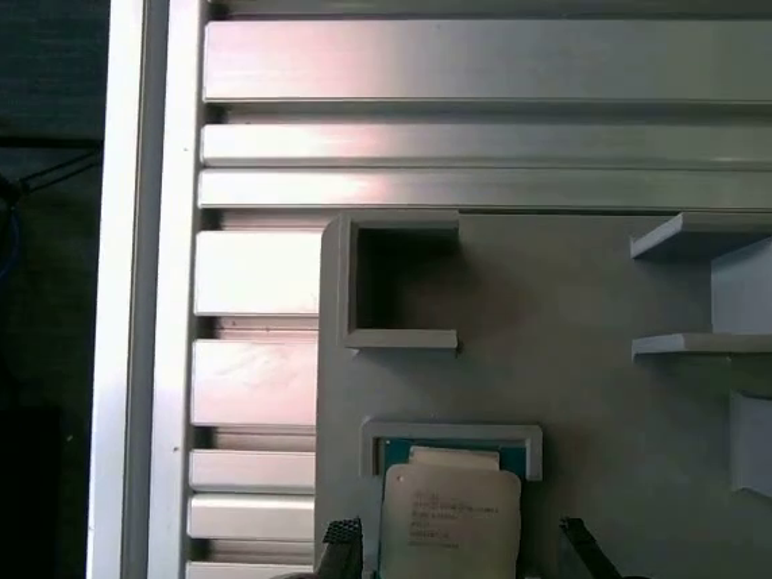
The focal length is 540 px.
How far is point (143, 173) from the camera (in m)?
0.199
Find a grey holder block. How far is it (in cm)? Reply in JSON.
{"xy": [751, 250], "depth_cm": 15.9}
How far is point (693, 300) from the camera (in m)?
0.182
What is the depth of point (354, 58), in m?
0.197
